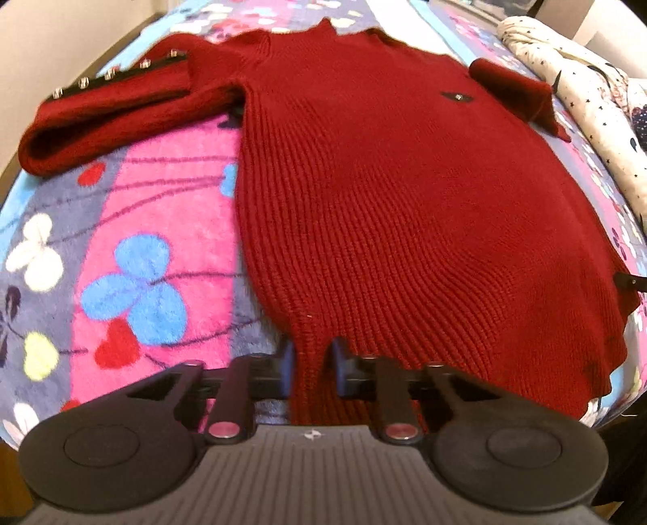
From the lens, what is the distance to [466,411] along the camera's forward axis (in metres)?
0.063

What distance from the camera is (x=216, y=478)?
0.044 metres

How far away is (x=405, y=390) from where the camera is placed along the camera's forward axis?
0.079 metres

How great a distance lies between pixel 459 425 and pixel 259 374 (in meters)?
0.063

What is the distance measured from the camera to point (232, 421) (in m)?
0.063

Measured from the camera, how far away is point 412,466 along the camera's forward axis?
0.048 meters

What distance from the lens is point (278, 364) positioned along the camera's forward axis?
0.099m

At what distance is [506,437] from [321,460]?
0.042m

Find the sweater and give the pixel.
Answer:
(404, 194)

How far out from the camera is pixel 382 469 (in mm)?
48

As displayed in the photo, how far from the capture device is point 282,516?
0.121ft

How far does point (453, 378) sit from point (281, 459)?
0.199 feet

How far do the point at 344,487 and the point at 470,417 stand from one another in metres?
0.037

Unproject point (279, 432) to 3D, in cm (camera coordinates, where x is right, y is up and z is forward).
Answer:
(-0.8, -3.7, 6.0)

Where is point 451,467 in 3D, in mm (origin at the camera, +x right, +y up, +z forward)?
(27, -39, 45)
